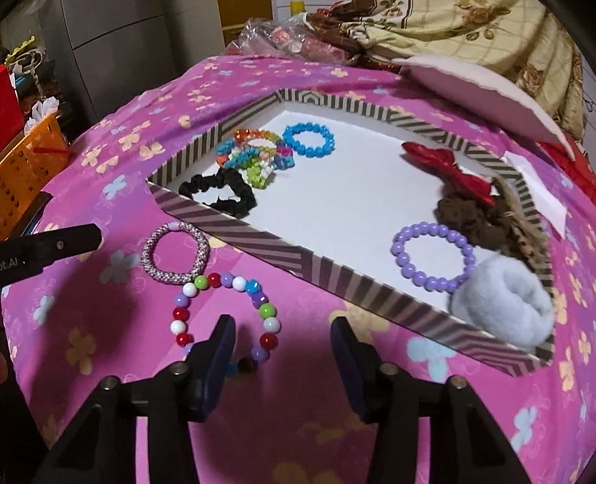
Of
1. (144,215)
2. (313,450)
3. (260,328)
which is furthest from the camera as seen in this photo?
(144,215)

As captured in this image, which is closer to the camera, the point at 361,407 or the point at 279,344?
the point at 361,407

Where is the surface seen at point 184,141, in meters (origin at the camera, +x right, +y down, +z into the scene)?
(-0.148, -0.136, 0.279)

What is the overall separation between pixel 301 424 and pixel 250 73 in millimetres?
650

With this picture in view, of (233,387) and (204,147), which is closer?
(233,387)

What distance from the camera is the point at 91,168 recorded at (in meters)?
0.264

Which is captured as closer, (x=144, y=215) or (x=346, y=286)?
(x=346, y=286)

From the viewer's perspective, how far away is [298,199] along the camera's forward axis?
0.200 meters

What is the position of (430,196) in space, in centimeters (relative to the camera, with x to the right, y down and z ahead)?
(12.7, -4.5, 20.5)

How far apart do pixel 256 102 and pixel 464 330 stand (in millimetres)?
298

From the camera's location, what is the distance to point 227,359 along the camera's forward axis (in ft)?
0.308

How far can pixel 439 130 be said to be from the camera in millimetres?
228

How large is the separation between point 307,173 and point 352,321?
13.9 cm

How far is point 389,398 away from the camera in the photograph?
0.199ft

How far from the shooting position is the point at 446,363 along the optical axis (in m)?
0.119

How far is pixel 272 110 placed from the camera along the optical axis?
0.952 ft

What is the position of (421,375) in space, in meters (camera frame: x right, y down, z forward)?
(0.076, 0.078, 0.116)

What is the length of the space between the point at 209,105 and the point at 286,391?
1.232 feet

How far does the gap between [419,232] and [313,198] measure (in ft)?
0.299

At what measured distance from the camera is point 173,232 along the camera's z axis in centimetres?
18.4

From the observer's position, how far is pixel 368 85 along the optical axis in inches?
15.46

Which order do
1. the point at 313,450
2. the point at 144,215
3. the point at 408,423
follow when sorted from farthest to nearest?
the point at 144,215 > the point at 313,450 > the point at 408,423

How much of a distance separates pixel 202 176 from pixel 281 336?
0.523 feet
